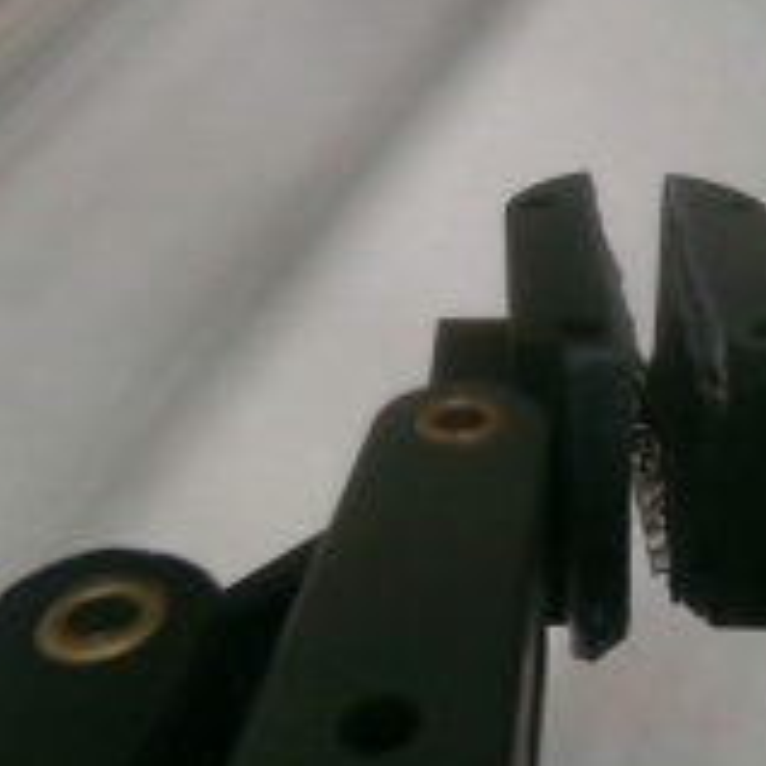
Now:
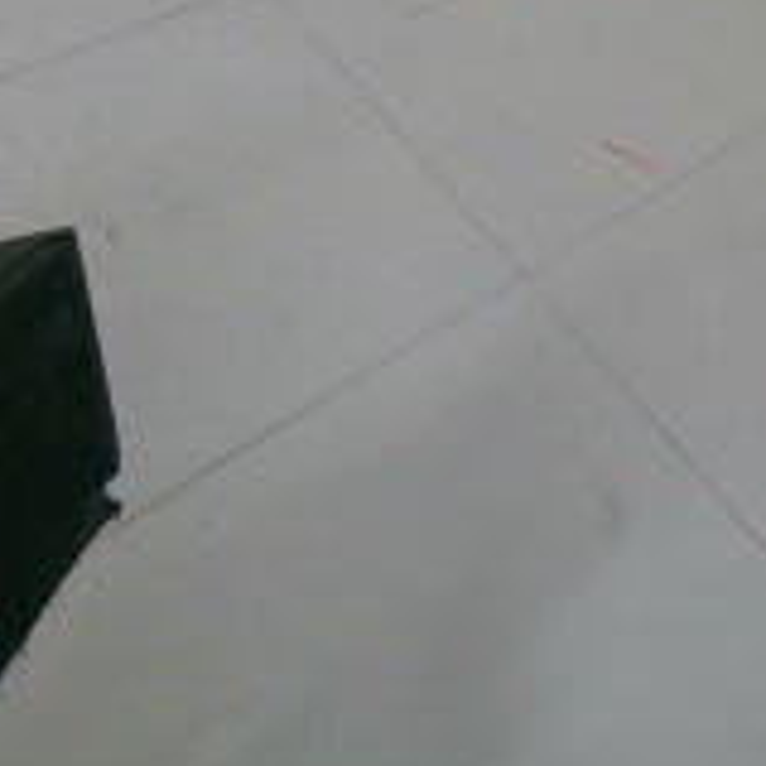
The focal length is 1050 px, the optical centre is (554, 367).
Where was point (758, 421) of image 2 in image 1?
out of view
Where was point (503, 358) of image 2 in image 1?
out of view
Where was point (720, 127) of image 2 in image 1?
out of view
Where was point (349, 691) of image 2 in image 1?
out of view
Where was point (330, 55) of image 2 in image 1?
out of view
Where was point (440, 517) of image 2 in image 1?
out of view
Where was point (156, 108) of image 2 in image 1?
out of view
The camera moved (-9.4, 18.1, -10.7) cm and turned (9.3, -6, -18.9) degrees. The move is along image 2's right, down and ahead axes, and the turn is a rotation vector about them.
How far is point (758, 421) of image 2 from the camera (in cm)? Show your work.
Match in image 1: out of view, so can't triangulate
Depth ≈ 20.7 cm
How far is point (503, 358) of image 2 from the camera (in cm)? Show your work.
Match in image 1: out of view, so can't triangulate
Depth ≈ 20.0 cm
